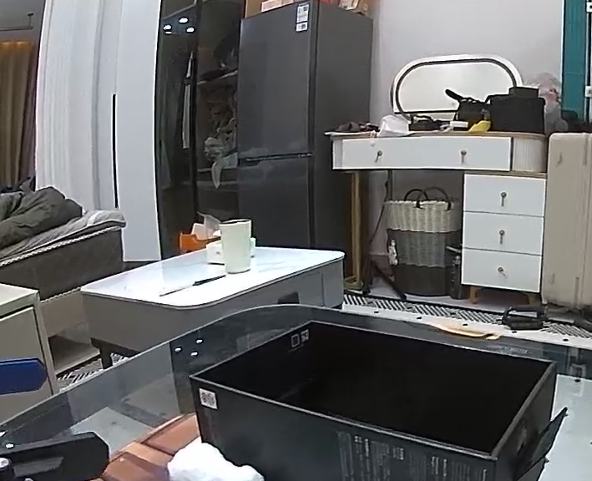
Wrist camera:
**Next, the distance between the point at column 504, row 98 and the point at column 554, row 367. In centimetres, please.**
Just about 195.0 cm.

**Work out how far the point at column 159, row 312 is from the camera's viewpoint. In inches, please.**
About 45.3 in from the camera.

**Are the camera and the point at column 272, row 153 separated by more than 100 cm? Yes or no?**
Yes.

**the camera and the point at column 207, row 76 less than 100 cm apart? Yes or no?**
No.

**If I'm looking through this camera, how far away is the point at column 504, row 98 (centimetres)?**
Approximately 194.7 cm.

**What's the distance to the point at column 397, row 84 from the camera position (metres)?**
That's 2.582 m.

